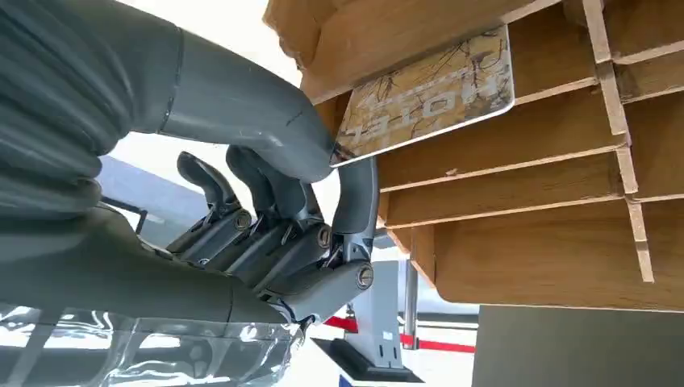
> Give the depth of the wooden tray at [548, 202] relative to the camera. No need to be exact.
Around 13cm
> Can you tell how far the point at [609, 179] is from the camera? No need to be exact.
Around 12cm
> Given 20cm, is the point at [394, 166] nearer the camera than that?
Yes
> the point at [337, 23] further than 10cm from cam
Yes
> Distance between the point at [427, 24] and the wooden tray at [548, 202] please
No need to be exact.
Around 8cm
